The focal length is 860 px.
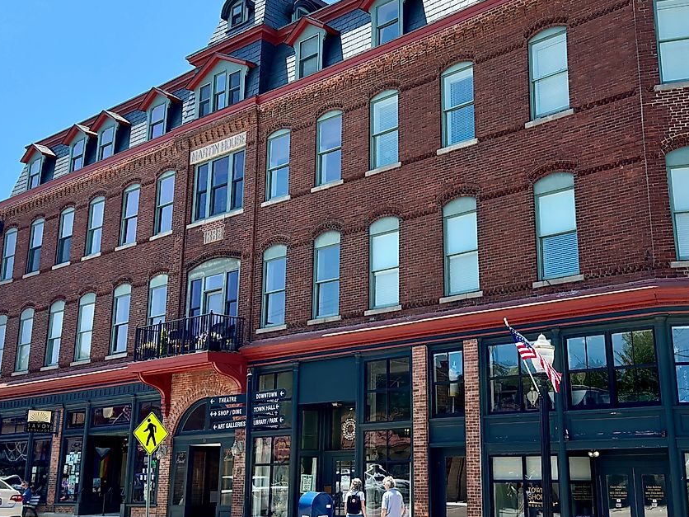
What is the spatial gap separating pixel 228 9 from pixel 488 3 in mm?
11935

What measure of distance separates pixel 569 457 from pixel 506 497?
1.64 m

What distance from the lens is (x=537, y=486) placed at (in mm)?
16792

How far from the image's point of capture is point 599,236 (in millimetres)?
16828

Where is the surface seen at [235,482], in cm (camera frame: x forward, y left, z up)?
(2303, 283, -584)

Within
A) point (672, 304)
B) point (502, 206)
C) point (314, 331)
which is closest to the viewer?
point (672, 304)

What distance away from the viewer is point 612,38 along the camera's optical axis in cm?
1748

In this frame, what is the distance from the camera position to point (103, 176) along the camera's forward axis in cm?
3076

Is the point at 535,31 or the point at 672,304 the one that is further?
the point at 535,31

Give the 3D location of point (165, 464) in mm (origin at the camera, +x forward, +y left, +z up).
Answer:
(25326, 5098, -5874)

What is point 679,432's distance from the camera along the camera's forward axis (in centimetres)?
1495

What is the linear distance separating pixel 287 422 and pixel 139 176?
11294mm

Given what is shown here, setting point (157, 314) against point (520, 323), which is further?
point (157, 314)

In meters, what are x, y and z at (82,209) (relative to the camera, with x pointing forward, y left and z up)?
(31.54, 9.37, 1.76)

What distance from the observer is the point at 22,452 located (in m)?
30.9

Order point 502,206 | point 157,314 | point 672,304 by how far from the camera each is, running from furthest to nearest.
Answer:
point 157,314
point 502,206
point 672,304

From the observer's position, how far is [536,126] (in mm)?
18497

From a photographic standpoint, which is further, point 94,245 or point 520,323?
point 94,245

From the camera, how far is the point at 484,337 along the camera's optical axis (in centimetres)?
1819

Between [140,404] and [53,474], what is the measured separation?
498 cm

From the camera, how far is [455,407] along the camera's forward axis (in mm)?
18620

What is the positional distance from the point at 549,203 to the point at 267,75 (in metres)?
11.5

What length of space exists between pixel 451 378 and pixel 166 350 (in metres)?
9.81
